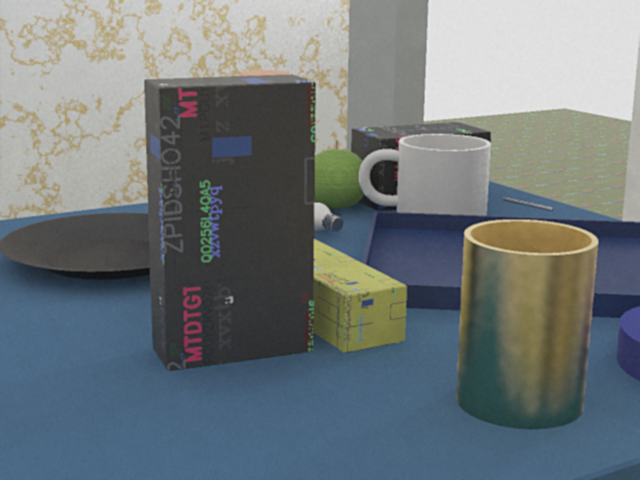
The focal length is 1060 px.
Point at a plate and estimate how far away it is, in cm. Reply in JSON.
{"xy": [84, 245], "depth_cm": 88.8}
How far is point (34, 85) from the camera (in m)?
1.194
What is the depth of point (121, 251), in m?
0.872
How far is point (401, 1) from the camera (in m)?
3.671
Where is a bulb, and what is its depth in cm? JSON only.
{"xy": [326, 219], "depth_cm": 93.2}
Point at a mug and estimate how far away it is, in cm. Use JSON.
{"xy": [435, 175], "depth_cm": 94.5}
